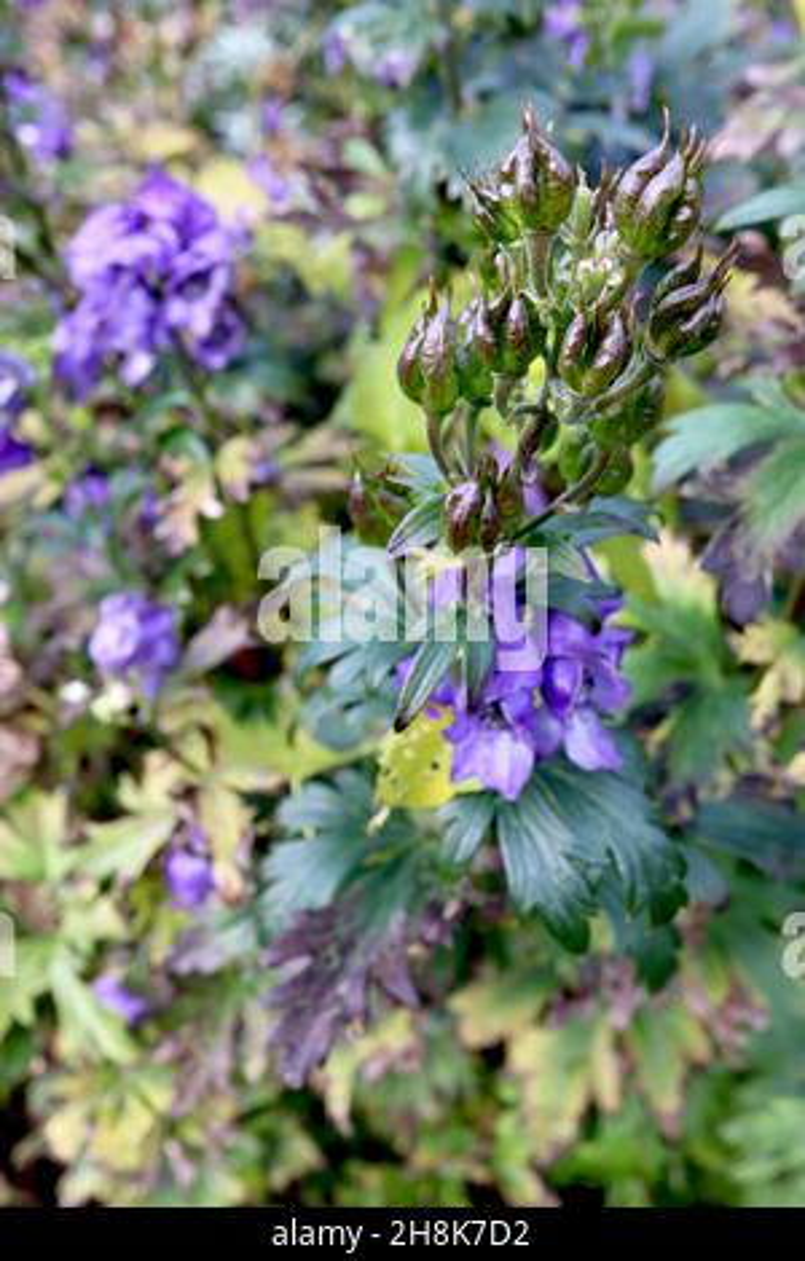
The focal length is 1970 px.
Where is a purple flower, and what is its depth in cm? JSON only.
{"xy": [532, 690], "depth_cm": 30.4}
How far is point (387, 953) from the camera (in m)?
0.339
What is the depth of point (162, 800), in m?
0.407
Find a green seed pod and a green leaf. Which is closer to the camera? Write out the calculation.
Green seed pod: pixel (661, 199), depth: about 25.9 cm
Green leaf: pixel (621, 835), depth: about 30.9 cm
Compare the depths: 25.9 < 30.9
Closer: green seed pod
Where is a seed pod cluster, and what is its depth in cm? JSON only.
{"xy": [564, 323], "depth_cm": 27.0}
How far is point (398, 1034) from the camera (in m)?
0.410
